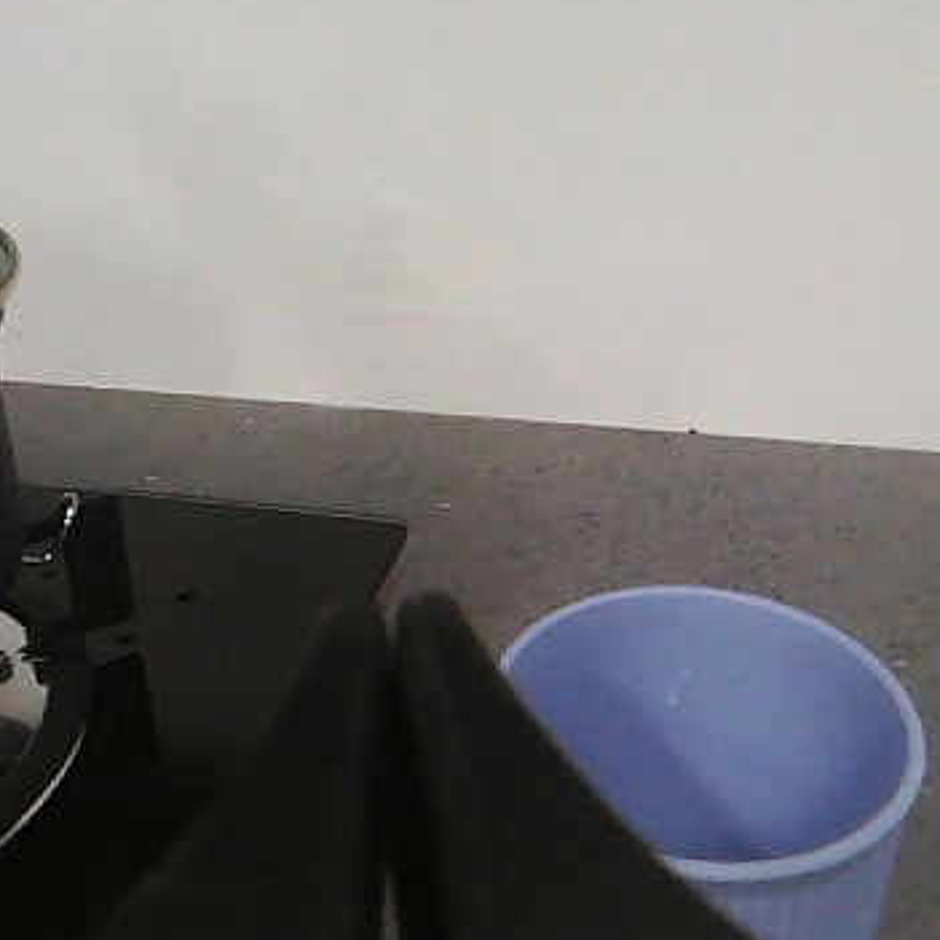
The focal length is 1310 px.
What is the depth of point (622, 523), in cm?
51.3
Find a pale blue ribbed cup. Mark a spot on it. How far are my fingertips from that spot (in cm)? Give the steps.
Where the fingertips would meet: pixel (403, 697), depth ≈ 11.7 cm
Pale blue ribbed cup: pixel (735, 724), depth ≈ 29.4 cm
Ahead = object depth − fingertip depth = 29.4 − 11.7 = 17.7 cm
Right of the fingertips ≈ 7.5 cm
Down from the fingertips ≈ 5.4 cm
Straight-line distance = √(ahead² + right² + down²) = √(17.7² + 7.5² + 5.4²) = 20.0 cm
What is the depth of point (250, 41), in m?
0.568
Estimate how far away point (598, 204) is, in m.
0.553
